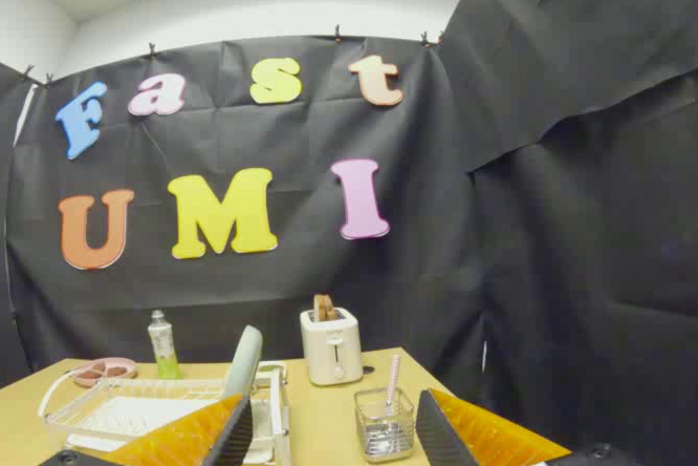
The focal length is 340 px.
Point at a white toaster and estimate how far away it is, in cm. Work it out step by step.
Pixel: (331, 345)
Opposite edges: (303, 349), (359, 343)
Apparent size = √((359 − 303)² + (349 − 343)²) = 56 px
Real size ≈ 12.9 cm
Depth = focal length × real size / apparent size = 340 × 12.9 / 56 = 78.3 cm
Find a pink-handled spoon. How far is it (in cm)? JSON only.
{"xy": [392, 380], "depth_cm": 48.7}
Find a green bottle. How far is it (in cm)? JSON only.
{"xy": [164, 345], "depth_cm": 77.6}
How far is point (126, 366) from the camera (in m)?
0.812
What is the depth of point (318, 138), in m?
1.117
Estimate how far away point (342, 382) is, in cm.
74.3
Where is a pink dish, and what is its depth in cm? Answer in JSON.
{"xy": [104, 371], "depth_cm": 75.5}
